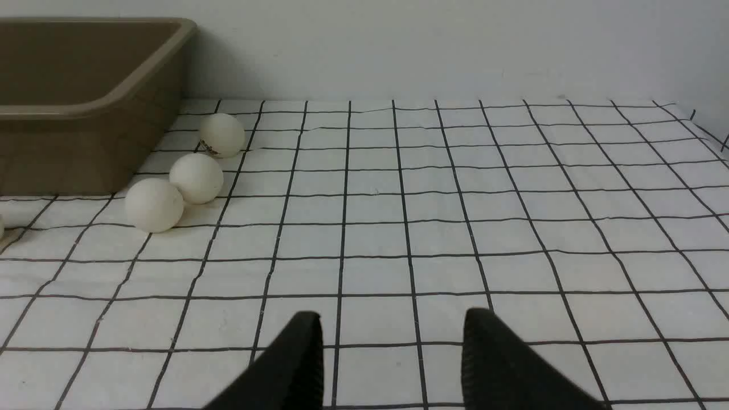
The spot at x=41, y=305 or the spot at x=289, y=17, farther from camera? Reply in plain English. It would be the spot at x=289, y=17.
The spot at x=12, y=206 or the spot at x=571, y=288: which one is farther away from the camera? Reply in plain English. The spot at x=12, y=206 is further away.
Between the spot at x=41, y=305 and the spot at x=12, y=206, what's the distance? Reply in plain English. It's about 13.7 cm.
